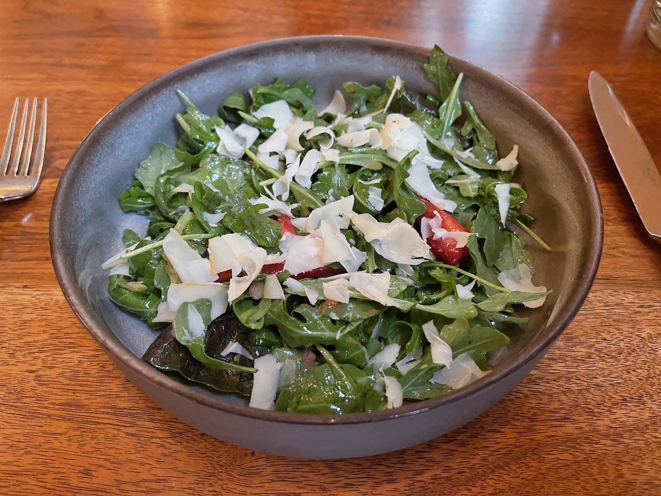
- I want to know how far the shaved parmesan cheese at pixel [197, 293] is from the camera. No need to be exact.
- About 246 mm.
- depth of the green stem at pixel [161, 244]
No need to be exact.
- About 271 mm.
